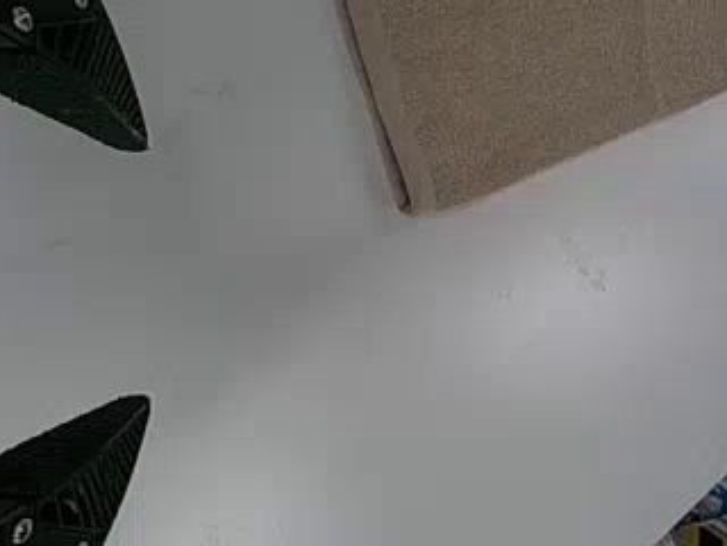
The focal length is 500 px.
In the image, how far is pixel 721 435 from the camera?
0.481 m

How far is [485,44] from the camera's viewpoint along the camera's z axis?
27.5 centimetres

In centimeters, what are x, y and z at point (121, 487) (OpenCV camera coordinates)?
(-7.5, 6.7, 14.9)

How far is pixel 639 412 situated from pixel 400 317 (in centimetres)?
25.7

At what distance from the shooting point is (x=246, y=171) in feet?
0.807

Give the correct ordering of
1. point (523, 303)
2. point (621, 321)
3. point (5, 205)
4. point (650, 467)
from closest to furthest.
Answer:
point (5, 205), point (523, 303), point (621, 321), point (650, 467)

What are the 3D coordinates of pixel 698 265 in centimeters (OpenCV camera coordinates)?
(27.4, -0.7, 41.2)

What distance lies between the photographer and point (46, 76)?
0.433 ft

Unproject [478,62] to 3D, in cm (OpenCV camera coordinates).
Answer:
(6.4, -11.7, 27.6)

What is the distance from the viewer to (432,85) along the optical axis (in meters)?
0.268

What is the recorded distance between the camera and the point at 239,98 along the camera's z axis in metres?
0.237

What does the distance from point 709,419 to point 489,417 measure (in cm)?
26.1

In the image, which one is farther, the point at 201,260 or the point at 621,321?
the point at 621,321

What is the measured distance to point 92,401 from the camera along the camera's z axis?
0.780ft

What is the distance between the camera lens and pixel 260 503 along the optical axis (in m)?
0.290

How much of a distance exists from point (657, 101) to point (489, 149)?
0.440 ft

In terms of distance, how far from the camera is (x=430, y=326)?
0.314 m

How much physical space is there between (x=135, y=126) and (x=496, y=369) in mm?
273

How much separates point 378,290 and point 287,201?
0.250ft

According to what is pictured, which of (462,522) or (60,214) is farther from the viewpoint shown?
(462,522)

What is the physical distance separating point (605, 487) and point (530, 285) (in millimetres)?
213

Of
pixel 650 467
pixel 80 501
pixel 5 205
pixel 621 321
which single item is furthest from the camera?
pixel 650 467

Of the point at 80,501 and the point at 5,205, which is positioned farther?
the point at 5,205
